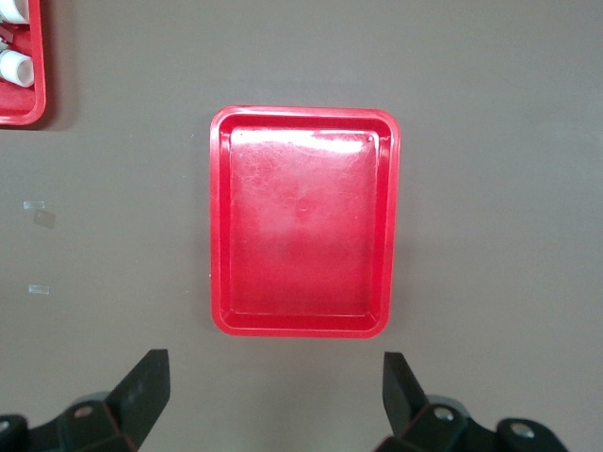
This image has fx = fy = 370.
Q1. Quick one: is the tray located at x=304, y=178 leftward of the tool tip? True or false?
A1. False.

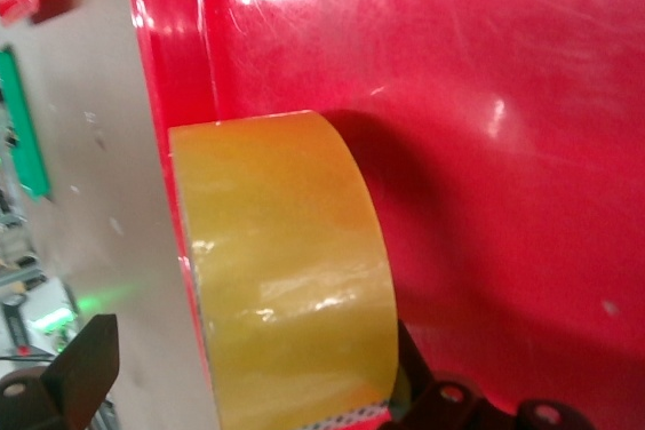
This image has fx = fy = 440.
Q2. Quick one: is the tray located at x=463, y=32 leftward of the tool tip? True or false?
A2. False.

